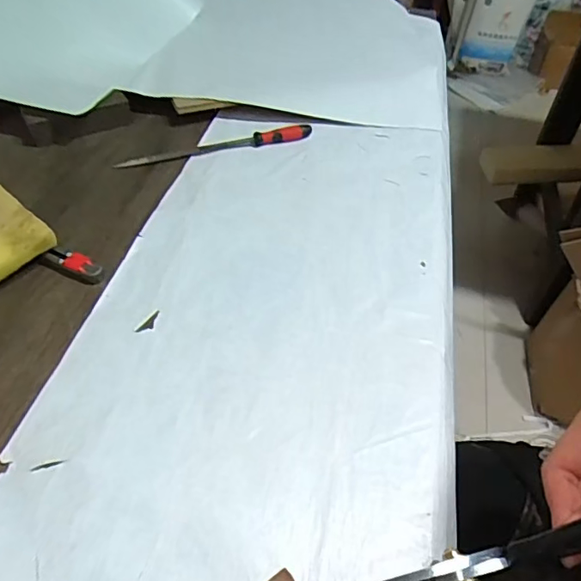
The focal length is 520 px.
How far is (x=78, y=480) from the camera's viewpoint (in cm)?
28.8

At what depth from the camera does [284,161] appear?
0.501 meters

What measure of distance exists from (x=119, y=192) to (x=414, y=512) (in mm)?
357

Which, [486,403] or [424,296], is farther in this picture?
[486,403]

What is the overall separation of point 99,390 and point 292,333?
13.3 centimetres

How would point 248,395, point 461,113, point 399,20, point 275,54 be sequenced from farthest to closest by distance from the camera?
point 461,113
point 399,20
point 275,54
point 248,395

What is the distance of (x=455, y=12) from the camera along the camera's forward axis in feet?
6.773

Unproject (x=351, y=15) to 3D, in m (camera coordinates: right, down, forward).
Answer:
(0.083, -0.374, 0.709)

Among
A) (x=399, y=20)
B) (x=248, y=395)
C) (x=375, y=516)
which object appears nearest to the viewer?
(x=375, y=516)

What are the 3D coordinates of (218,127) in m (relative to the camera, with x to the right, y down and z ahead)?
(-0.076, -0.172, 0.549)

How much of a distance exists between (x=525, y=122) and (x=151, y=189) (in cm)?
199.1

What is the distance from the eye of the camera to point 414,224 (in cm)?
45.4

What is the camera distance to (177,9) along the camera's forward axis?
0.661m

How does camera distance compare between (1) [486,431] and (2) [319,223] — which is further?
(1) [486,431]

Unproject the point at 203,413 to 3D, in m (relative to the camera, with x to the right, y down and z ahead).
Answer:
(-0.054, 0.076, 0.321)

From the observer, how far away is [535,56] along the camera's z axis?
2.044 metres

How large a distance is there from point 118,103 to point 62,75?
78 mm

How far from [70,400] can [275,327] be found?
0.463 feet

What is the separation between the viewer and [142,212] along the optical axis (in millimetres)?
451

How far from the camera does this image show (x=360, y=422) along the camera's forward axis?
32.5 cm

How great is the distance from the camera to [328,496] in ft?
0.957

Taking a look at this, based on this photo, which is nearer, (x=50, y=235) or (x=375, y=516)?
(x=375, y=516)

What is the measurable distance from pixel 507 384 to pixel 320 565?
1047 millimetres
